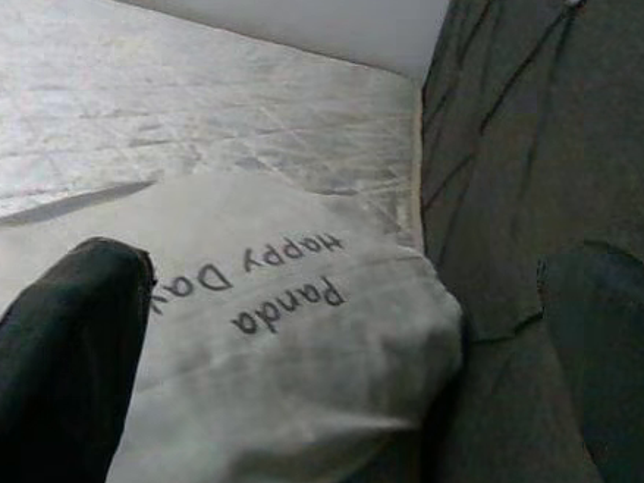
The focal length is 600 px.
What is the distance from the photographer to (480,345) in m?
0.433

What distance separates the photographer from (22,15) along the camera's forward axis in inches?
41.89

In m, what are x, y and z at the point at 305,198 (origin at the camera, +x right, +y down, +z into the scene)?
(-0.013, -0.035, 0.497)

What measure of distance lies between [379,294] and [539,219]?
12.1 cm

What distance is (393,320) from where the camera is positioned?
0.430m

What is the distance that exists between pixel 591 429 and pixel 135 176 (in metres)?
0.716

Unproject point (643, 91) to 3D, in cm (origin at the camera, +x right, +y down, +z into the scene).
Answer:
(15.4, -7.2, 29.0)

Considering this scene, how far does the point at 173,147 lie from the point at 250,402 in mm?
554

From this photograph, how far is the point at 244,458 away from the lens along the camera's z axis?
0.317m

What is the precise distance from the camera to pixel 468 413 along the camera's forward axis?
41.7 cm

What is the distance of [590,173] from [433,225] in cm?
39.2

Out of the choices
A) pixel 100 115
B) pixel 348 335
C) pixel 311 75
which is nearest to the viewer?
pixel 348 335

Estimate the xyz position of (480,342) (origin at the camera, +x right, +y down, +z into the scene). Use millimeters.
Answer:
(113, 72, 435)

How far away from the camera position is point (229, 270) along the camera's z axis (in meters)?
0.386

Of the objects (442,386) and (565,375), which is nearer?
(565,375)

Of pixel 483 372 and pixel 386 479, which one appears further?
pixel 386 479

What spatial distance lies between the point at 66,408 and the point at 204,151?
78.2 cm

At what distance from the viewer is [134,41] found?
1070mm

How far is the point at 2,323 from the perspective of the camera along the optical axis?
0.221ft

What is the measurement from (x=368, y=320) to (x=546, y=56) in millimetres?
236

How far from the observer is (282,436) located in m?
0.338

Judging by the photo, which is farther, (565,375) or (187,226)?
(187,226)

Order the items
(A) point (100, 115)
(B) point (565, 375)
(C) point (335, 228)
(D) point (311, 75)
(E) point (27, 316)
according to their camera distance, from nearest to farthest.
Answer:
(E) point (27, 316)
(B) point (565, 375)
(C) point (335, 228)
(A) point (100, 115)
(D) point (311, 75)
